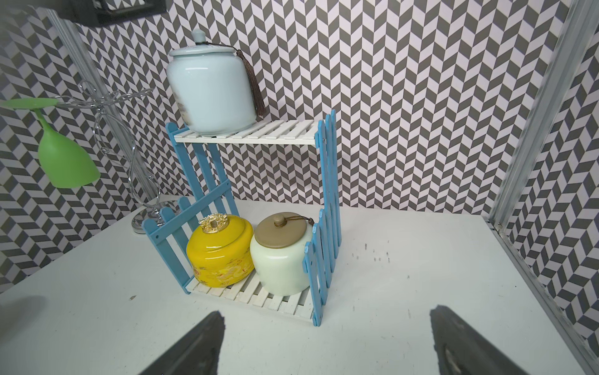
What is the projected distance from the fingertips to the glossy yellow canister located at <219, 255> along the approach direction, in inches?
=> 9.1 in
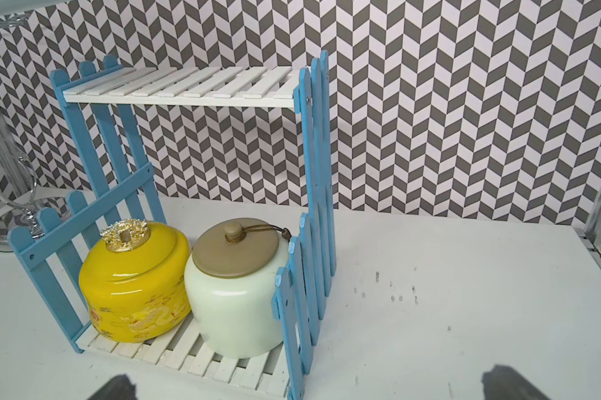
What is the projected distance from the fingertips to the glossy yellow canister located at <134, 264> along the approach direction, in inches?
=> 9.9 in
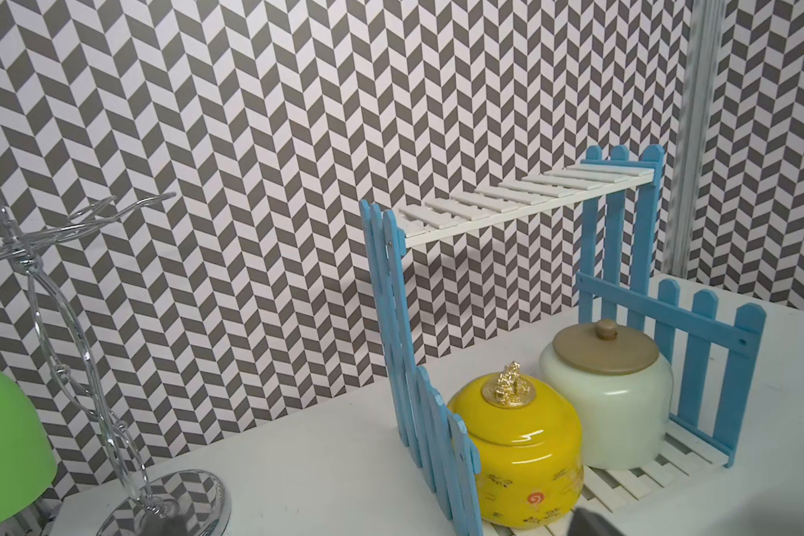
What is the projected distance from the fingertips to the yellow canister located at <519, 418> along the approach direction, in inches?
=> 8.5 in
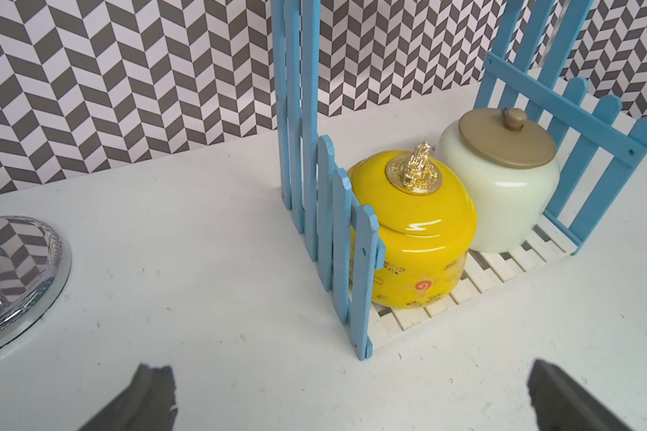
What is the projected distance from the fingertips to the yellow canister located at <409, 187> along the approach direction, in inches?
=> 8.2 in
